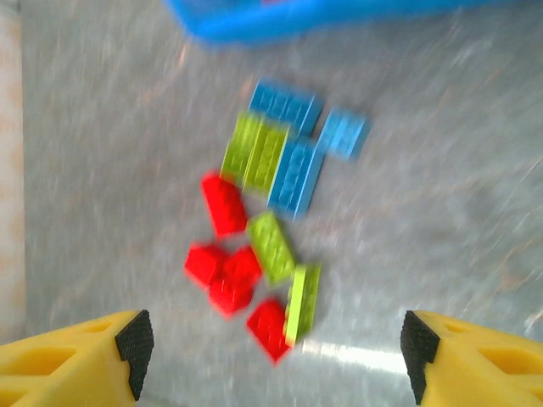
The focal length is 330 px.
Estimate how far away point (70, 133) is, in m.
0.54
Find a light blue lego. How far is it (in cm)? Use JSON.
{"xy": [300, 161], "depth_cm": 28.9}
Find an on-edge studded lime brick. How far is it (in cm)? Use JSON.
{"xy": [268, 242], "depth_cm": 31.4}
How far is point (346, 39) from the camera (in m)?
0.29
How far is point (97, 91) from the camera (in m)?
0.50
